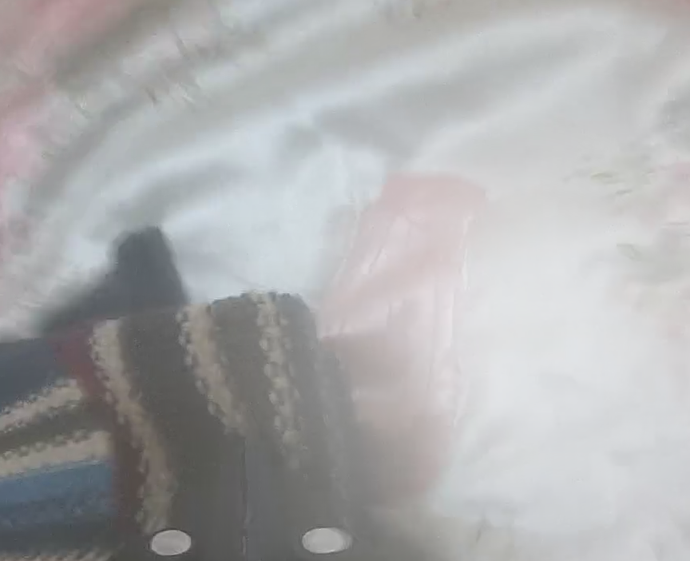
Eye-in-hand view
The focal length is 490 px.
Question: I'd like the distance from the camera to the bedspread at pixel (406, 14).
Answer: About 15.2 centimetres.

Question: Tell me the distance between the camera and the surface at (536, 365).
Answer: About 11.5 centimetres.

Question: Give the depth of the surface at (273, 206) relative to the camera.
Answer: About 15.8 centimetres.

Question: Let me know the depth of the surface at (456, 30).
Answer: About 14.4 centimetres.

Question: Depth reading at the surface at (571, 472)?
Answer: About 10.5 centimetres.

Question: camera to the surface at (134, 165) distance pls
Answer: About 19.1 centimetres.

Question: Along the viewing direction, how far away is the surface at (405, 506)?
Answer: About 11.8 centimetres.

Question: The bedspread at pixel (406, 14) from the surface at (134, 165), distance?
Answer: About 12.6 centimetres.

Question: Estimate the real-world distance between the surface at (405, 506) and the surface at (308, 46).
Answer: About 15.4 centimetres.

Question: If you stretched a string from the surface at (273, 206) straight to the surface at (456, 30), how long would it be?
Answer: About 8.6 centimetres.

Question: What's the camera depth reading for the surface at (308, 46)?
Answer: About 16.5 centimetres.

